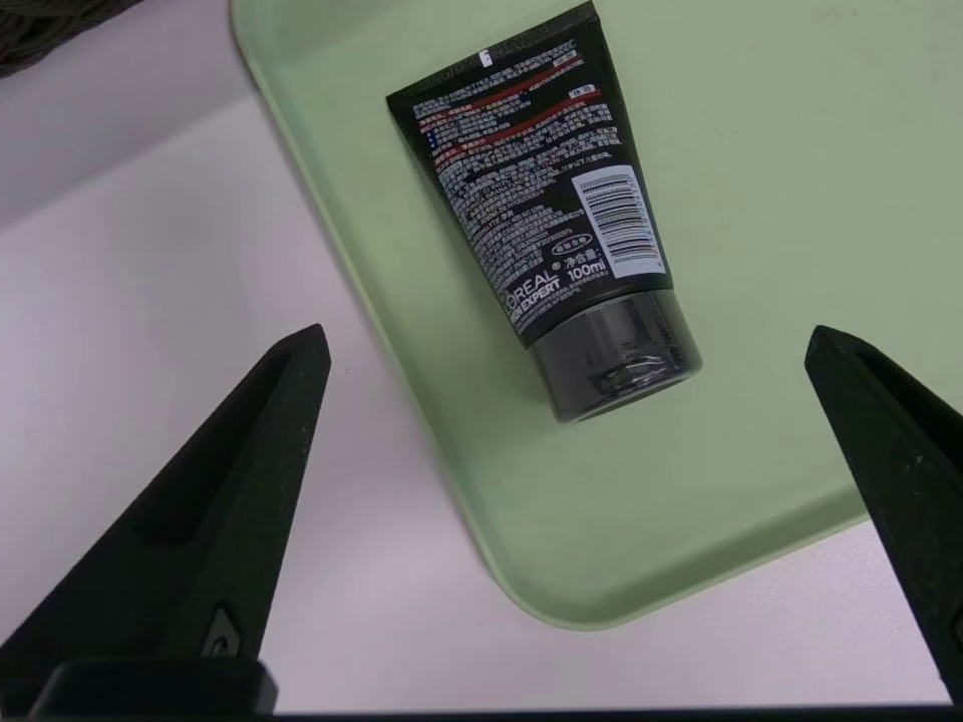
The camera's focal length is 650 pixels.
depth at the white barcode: 18.8 cm
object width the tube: 5.6 cm
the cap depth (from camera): 18.2 cm
